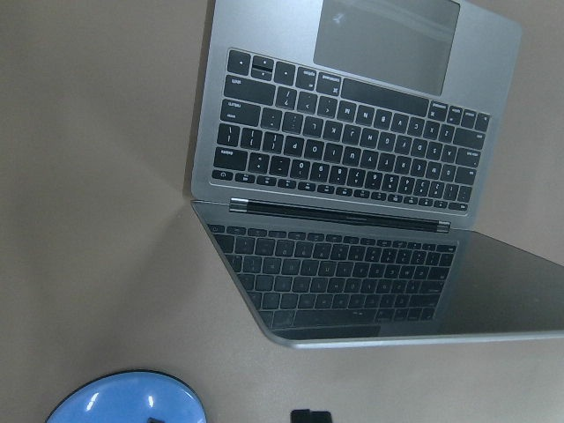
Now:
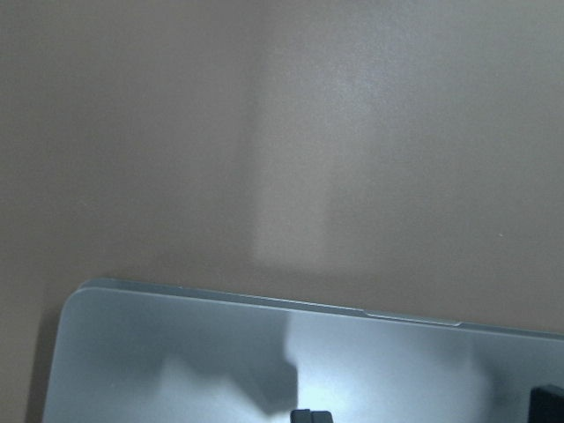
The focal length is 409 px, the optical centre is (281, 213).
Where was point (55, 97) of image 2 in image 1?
out of view
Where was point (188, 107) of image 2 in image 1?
out of view
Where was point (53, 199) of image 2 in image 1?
out of view
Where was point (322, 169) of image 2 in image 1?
out of view
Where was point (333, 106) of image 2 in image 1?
out of view
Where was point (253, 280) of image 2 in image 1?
out of view
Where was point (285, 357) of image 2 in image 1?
out of view
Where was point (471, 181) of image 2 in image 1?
out of view
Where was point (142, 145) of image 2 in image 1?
out of view
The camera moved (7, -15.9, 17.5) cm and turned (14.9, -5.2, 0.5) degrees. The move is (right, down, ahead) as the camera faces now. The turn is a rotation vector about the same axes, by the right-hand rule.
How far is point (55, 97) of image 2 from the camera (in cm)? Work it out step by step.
Match in image 1: out of view, so can't triangulate
Depth ~ 16.8 cm
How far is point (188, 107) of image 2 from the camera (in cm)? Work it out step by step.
Match in image 1: out of view, so can't triangulate
Depth ~ 18.2 cm
